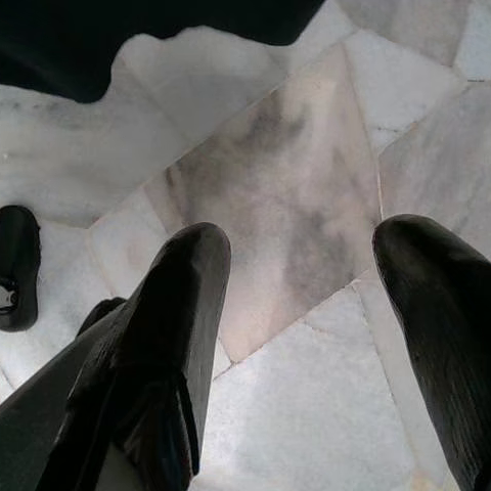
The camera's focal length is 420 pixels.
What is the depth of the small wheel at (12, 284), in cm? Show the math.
Real size ≈ 18.7 cm
Edges: (10, 331), (17, 205)
Size in the image = √((17 - 10)² + (331 - 205)²) = 126 px
Depth = focal length × real size / size in the image = 420 × 18.7 / 126 = 62.3 cm
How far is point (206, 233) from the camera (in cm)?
9.8
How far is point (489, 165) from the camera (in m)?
0.65
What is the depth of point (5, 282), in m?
0.58
